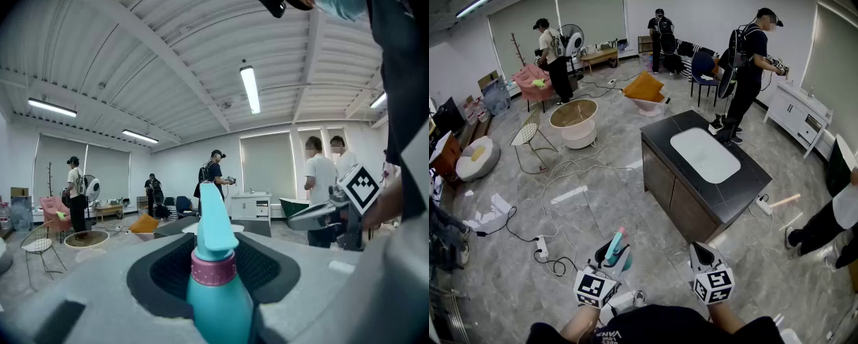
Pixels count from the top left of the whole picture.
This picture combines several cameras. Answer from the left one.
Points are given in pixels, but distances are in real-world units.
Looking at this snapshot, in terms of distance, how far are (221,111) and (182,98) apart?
1053 millimetres

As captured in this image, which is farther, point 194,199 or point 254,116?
point 194,199

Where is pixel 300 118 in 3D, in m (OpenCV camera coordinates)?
(2.480, -1.564, 2.698)

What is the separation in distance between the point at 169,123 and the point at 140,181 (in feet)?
9.837

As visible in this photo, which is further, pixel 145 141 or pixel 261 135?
pixel 145 141

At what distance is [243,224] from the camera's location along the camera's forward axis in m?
0.895

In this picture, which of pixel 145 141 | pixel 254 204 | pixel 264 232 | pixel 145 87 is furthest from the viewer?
pixel 145 141

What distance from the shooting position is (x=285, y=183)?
3.056 m

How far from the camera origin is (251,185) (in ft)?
11.220

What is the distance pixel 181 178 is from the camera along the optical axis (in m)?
4.306

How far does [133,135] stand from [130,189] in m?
2.523

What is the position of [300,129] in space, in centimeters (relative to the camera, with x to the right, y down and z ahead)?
(262.6, -134.2, 295.5)

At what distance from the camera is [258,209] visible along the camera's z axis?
2.724 metres

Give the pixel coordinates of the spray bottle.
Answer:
(217, 296)

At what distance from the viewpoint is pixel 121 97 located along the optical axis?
179.8 centimetres

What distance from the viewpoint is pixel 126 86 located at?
5.139ft

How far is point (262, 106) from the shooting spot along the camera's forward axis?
2.619m

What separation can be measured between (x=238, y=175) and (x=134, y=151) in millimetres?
4352
